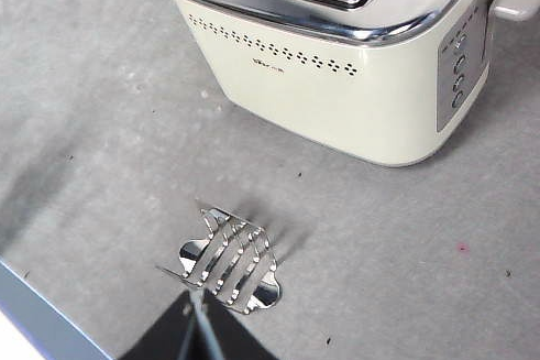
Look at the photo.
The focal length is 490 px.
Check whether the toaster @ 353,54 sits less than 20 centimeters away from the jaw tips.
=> No.
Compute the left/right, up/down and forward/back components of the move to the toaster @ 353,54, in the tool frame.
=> Right by 10.3 centimeters, then up by 4.7 centimeters, then forward by 23.8 centimeters.
